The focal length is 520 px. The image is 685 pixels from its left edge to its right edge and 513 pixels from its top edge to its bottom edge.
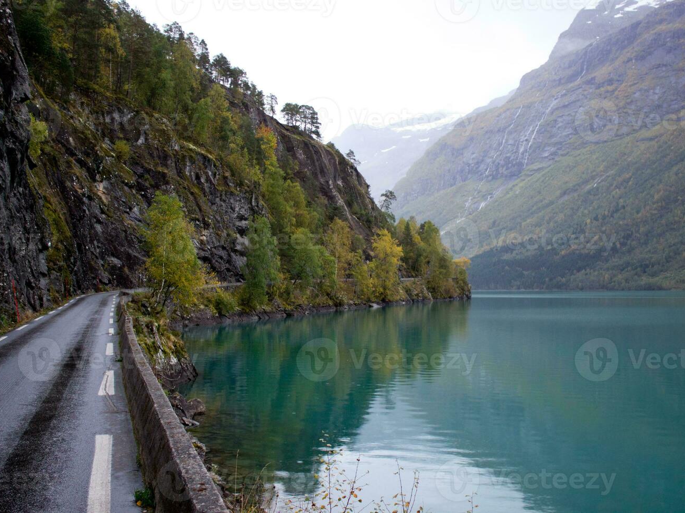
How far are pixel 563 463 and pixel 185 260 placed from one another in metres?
31.9

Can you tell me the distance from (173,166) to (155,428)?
67816 millimetres

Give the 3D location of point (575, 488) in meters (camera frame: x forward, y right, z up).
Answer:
(17.97, 8.19, -8.15)

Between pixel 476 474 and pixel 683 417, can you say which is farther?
pixel 683 417

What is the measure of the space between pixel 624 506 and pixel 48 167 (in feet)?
175

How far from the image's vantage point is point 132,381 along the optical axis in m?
13.4

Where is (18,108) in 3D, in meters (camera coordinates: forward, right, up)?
(33.83, -20.89, 9.58)

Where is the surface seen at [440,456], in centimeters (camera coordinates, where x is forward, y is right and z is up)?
(2054, 391, -798)

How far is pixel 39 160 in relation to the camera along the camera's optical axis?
1932 inches

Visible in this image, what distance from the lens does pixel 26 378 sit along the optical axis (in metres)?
14.9

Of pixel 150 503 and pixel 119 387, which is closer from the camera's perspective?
pixel 150 503

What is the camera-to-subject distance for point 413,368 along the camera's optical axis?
3982cm

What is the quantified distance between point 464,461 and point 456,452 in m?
1.13

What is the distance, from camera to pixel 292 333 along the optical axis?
58.5 metres

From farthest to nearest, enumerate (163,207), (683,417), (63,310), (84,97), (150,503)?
1. (84,97)
2. (163,207)
3. (63,310)
4. (683,417)
5. (150,503)

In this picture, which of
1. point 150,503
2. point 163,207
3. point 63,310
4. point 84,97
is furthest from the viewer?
point 84,97

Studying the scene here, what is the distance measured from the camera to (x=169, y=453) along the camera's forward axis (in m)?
7.54

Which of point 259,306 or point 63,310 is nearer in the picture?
point 63,310

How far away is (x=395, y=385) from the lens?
110ft

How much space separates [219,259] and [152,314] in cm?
4006

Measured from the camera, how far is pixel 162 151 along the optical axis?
71.1 m

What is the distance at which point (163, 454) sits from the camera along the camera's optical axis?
7.78 m

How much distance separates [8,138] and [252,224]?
165 feet
